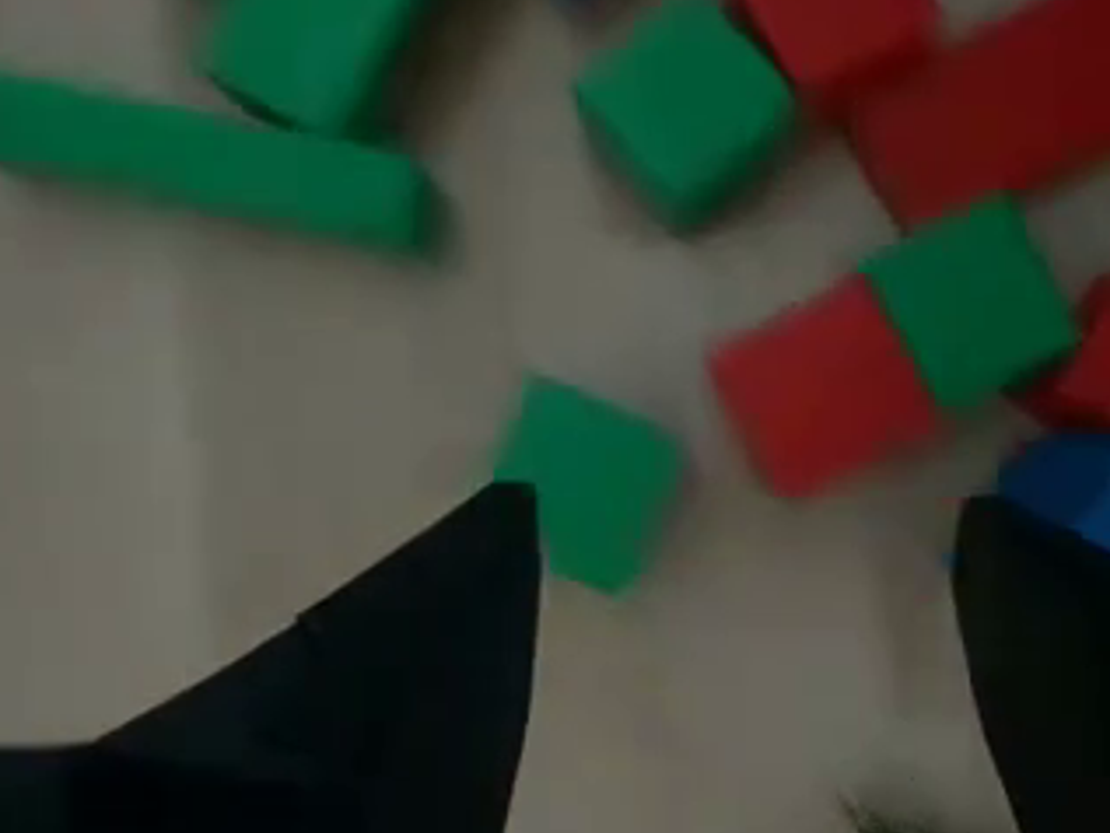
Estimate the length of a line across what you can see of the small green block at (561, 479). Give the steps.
Physical size ≈ 3.0 cm
Endpoints: (499, 455), (662, 520)
Size in pixels = √((662 - 499)² + (520 - 455)²) = 175 px
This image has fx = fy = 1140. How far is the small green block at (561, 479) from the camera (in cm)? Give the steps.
Depth = focal length × physical size / size in pixels = 1140 × 3.0 / 175 = 19.5 cm
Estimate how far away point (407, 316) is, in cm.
22.9
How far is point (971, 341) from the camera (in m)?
0.20
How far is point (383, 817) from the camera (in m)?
0.06
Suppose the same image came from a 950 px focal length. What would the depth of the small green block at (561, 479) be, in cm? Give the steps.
Depth = focal length × physical size / size in pixels = 950 × 3.0 / 175 = 16.3 cm
